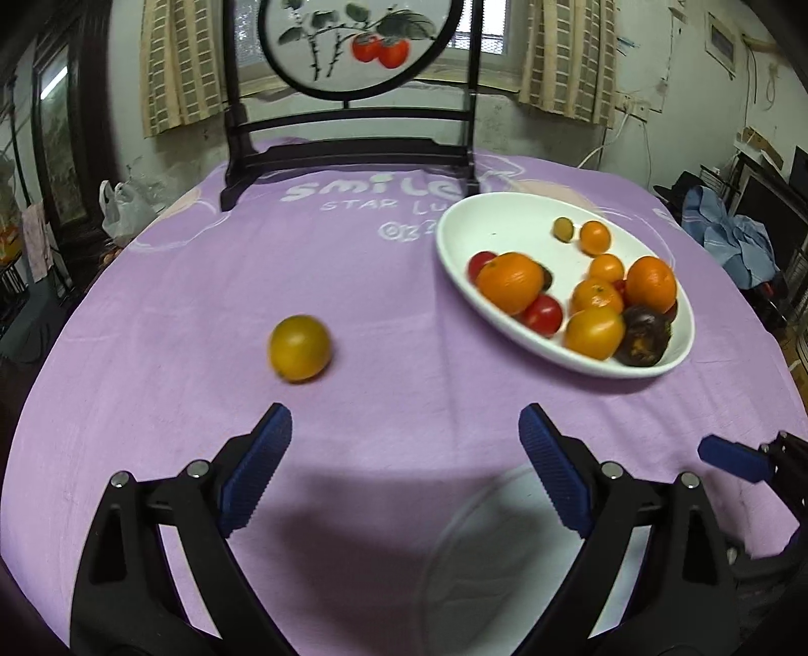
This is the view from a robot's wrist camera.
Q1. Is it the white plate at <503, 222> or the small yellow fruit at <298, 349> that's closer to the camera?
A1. the small yellow fruit

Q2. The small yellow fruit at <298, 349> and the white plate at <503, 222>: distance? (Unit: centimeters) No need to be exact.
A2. 25 cm

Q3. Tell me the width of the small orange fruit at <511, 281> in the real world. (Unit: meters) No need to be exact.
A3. 0.04 m

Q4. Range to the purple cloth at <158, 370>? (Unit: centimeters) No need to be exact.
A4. 17 cm

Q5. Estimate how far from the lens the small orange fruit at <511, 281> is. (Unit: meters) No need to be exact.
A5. 0.18 m

